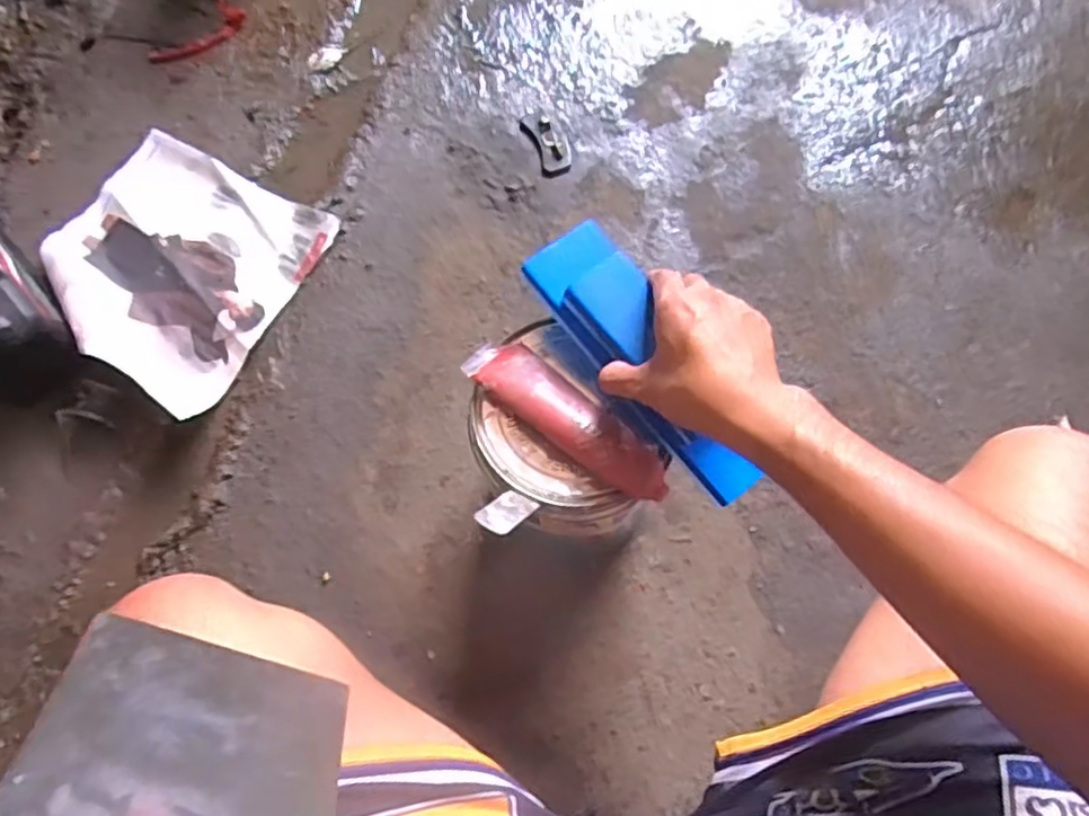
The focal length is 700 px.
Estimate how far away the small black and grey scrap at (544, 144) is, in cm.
86.0
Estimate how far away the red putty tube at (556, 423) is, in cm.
50.9
